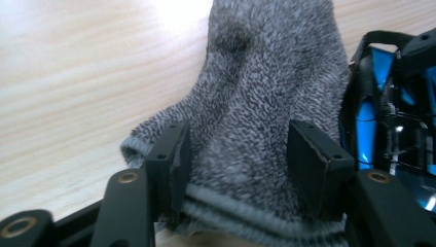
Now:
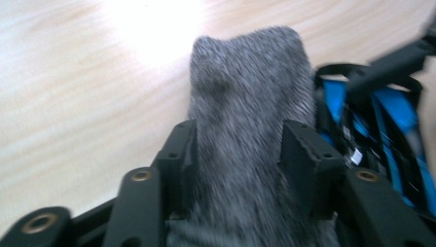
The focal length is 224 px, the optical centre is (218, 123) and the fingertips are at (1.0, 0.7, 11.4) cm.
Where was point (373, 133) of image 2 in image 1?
[421, 106]
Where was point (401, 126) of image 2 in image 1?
out of view
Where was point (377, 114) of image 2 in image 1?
[429, 86]
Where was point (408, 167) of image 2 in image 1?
out of view
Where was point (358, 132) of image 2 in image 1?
[404, 103]
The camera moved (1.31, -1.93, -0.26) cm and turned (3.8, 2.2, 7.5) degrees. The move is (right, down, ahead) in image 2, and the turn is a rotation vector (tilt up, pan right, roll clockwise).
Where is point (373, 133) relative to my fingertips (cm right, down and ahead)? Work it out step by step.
In image 1: (421, 106)
Lens distortion: small
With the camera's turn undone = (421, 106) rotated by (-3.8, -2.2, -7.5) degrees = (402, 96)
Shift in y = 96 - 133 = -37 px
Pixels from centre = 96 - 123 = -27 px
Depth = (focal length * move down - pixels from centre * move ahead) / shift = (224 * (-1.93) - (-27) * (-0.26)) / (-37) = (-432.32 - 7.02) / (-37) = -439.34 / (-37) = 11.9 cm
Right of the camera ~ 8.4 cm
Down from the camera ~ 0.5 cm
Offset = (right, down, depth) - fingertips = (8.4, 0.5, 11.9) - (1.0, 0.7, 11.4) = (7.4, -0.2, 0.5) cm
Would closing now pinch that exact spot? no
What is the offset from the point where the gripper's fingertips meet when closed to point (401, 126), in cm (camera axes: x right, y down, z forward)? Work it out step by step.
In image 1: out of view, so can't triangulate
Depth by eye ~ 12.8 cm
Right of the camera ~ 10.6 cm
Down from the camera ~ 0.1 cm
Offset = (right, down, depth) - fingertips = (10.6, 0.1, 12.8) - (1.0, 0.7, 11.4) = (9.6, -0.6, 1.4) cm
Would closing now pinch that exact spot? no
